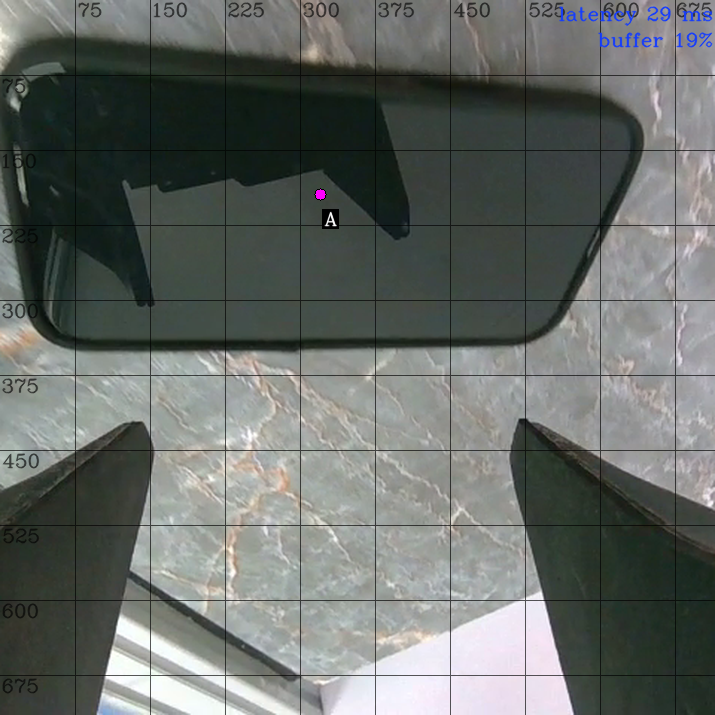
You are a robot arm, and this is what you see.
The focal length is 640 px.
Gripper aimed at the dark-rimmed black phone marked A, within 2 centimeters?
No

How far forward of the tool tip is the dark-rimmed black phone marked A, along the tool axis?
4.7 centimeters

